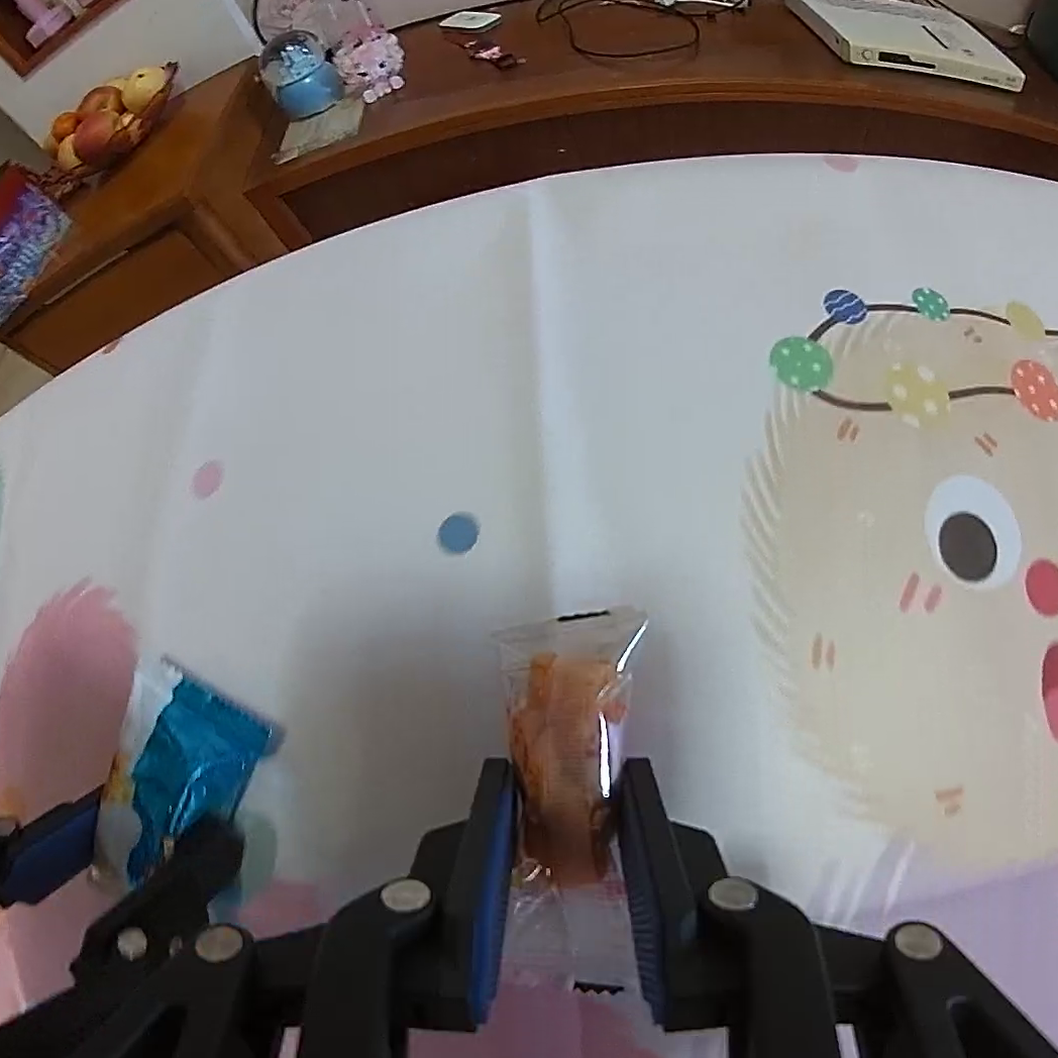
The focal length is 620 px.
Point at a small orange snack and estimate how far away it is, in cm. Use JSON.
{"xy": [564, 670], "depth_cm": 11.4}
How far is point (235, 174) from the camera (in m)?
0.577
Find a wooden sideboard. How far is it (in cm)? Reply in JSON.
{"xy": [200, 206], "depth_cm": 52.4}
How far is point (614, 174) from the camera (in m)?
0.163
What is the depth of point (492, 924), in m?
0.077
